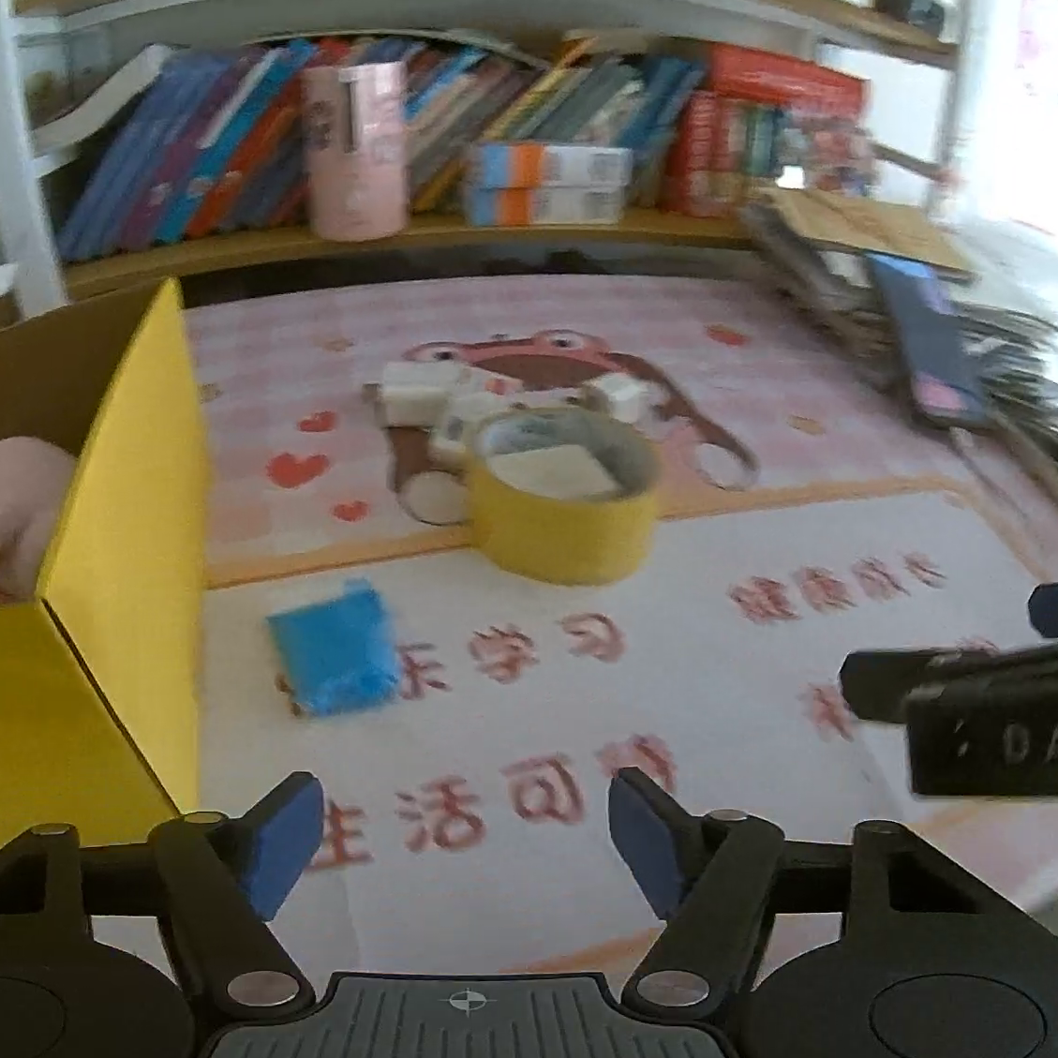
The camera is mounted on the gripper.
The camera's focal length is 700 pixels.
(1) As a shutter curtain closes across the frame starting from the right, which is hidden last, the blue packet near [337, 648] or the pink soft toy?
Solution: The pink soft toy
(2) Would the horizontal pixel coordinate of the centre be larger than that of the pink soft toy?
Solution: Yes
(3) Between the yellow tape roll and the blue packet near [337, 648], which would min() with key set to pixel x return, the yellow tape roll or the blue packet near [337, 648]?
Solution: The blue packet
